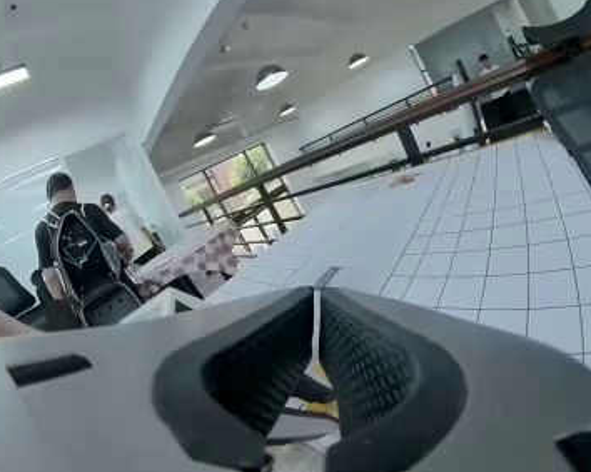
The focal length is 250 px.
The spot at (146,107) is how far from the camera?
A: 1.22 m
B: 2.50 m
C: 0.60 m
B
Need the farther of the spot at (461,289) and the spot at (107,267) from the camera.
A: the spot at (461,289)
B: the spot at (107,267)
B
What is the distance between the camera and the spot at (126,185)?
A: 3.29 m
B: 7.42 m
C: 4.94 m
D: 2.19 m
A
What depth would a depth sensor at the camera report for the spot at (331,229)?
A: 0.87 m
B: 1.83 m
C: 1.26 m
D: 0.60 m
A
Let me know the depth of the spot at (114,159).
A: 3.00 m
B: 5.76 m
A
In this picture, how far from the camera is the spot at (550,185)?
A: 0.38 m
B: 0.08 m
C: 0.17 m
A
